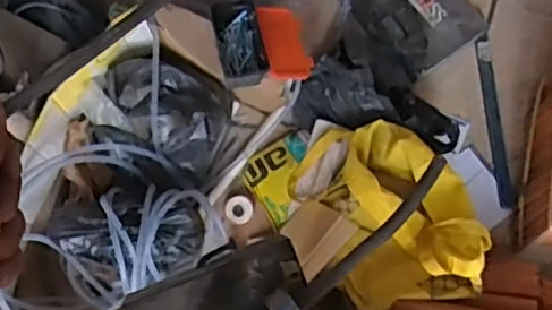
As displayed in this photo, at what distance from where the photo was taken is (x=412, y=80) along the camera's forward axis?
4.404ft

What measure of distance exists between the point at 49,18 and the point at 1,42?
3.95 inches

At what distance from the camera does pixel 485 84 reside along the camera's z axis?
4.672 ft

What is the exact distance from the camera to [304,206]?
4.206 feet

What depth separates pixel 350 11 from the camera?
4.632 feet

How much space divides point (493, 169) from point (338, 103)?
1.100ft

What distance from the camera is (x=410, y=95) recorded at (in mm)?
1333

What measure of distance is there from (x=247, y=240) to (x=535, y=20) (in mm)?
726

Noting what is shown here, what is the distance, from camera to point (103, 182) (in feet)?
4.02

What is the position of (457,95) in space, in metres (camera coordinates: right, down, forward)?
(0.354, -0.116, 1.421)

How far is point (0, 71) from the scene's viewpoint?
124.1cm

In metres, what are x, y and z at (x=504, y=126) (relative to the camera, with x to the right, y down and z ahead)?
(0.441, -0.055, 1.405)

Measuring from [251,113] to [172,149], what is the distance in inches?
8.96

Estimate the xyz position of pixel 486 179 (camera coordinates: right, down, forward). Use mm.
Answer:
(402, 48, 1385)

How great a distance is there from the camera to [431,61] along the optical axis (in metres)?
1.33

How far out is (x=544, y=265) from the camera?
1264 mm
